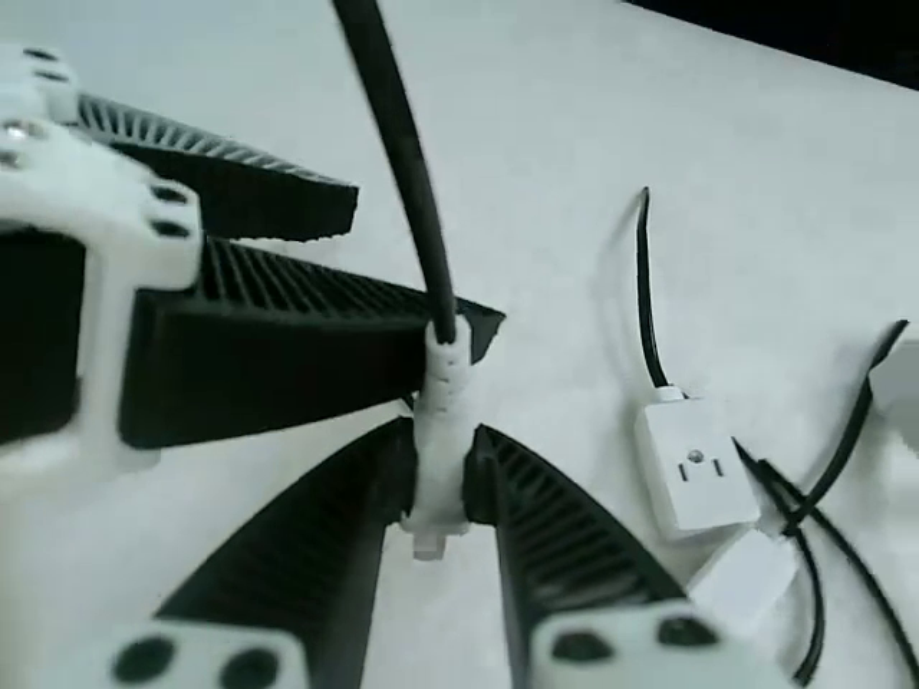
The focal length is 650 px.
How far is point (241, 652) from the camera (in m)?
0.07
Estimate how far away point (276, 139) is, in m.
0.39
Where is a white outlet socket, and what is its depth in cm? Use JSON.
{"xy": [697, 467], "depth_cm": 23.1}
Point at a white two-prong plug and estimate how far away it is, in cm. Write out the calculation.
Location: (435, 494)
Endpoints: (414, 434), (471, 440)
Size in pixels = sqrt((471 - 414)**2 + (440 - 434)**2) = 57 px
Actual size ~ 1.1 cm
Distance = focal length * actual size / size in pixels = 650 * 1.1 / 57 = 12.5 cm
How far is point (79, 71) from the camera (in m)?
0.46
